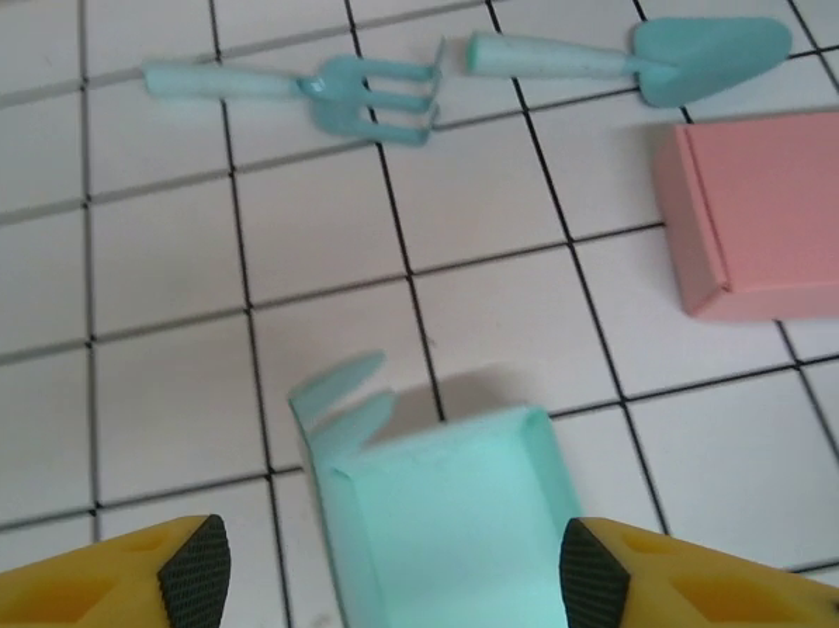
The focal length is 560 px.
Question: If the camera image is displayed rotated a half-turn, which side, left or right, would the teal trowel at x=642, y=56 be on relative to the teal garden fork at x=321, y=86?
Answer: left

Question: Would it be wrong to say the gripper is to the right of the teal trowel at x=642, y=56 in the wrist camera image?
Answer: yes

